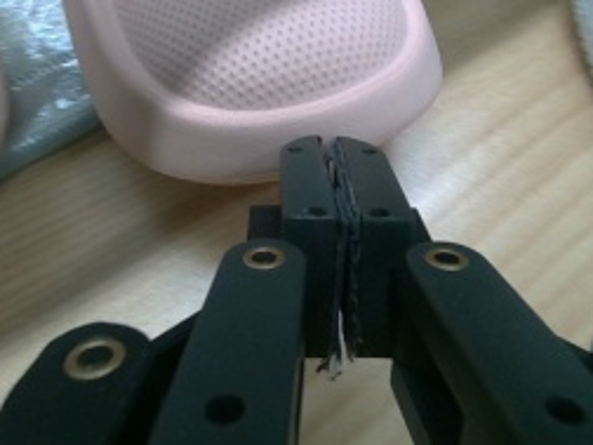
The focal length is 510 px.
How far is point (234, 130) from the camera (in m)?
0.110
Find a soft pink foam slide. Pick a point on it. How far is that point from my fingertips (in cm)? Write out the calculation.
Where the fingertips would meet: pixel (316, 166), depth: about 10.8 cm
Soft pink foam slide: pixel (250, 24), depth: about 11.5 cm
Forward = object depth - fingertip depth = 11.5 - 10.8 = 0.7 cm
Right of the fingertips: about -1.4 cm
Down from the fingertips: about -3.2 cm
Straight-line distance = sqrt(forward^2 + right^2 + down^2) = sqrt(0.7^2 + (-1.4)^2 + (-3.2)^2) = 3.6 cm
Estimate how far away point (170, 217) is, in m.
0.136
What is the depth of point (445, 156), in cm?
15.1
